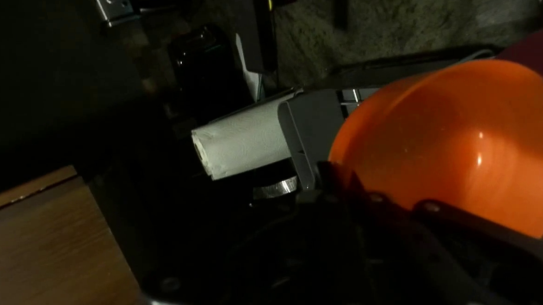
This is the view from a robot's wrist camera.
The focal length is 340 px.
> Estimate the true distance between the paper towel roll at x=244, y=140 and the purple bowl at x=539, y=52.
About 57.5 centimetres
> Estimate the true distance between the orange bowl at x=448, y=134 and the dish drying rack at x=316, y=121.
About 40.8 centimetres
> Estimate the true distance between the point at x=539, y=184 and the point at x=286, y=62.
About 74.9 centimetres
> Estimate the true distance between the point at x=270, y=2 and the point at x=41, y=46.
About 138.0 centimetres
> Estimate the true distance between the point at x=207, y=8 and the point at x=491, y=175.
About 127.3 centimetres
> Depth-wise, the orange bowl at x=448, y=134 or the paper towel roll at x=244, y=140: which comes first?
The orange bowl
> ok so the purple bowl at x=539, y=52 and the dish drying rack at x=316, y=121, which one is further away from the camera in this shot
The dish drying rack
